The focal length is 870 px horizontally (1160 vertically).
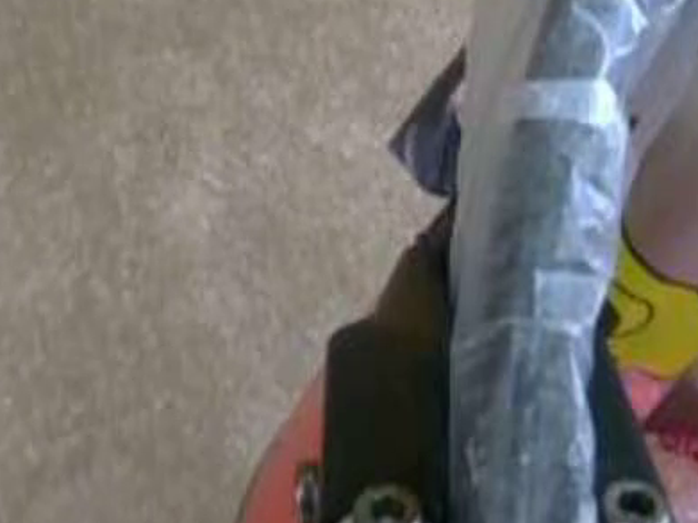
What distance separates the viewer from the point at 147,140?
565 millimetres

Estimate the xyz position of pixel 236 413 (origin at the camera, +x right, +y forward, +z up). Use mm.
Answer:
(-64, 500, -65)

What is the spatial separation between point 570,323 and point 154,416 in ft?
1.37

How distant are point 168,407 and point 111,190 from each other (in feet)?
0.38

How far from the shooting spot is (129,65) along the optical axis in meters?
0.59

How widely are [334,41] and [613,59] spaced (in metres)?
0.55

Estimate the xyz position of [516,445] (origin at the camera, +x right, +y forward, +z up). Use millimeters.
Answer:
(18, 92, -15)

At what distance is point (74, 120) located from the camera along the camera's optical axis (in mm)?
559

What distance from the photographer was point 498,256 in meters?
0.10

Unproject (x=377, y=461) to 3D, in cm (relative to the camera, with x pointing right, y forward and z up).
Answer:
(0.3, 10.1, -1.7)

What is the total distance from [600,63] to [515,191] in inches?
0.60

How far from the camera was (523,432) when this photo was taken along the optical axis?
0.09m

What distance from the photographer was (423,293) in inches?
4.88

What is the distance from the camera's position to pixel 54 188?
0.54m

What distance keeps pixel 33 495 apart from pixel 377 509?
40.5cm

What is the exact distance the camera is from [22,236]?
517 mm

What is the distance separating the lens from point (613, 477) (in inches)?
3.75
